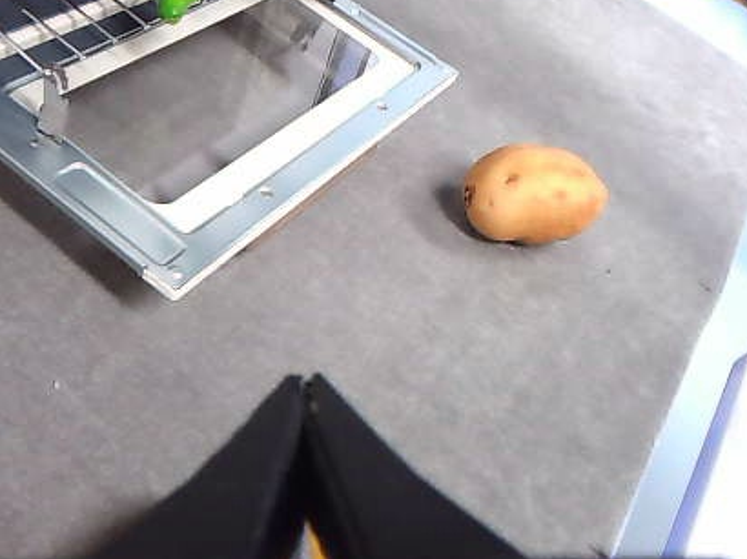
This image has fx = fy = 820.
**Question:** Roughly how long would you say the potato is?
**Answer:** 3.6 in

**Question:** Any idea how wide the potato is?
**Answer:** 2.4 in

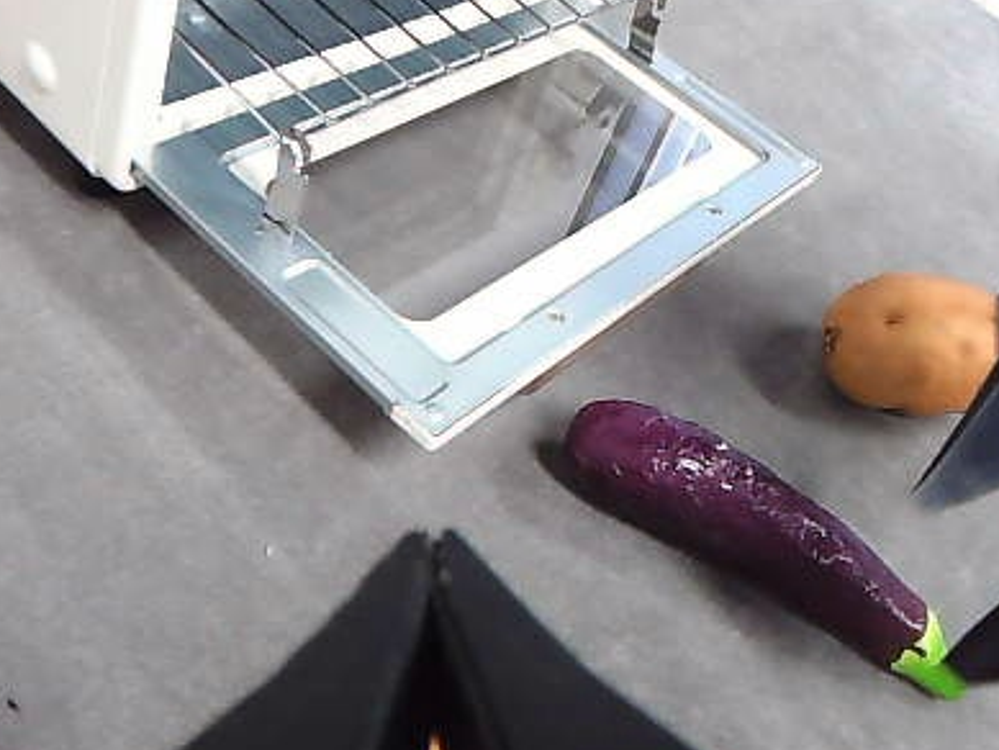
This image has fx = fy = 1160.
**Question:** Roughly how long would you say the eggplant is?
**Answer:** 6.1 in

**Question:** Any idea how wide the eggplant is?
**Answer:** 1.5 in

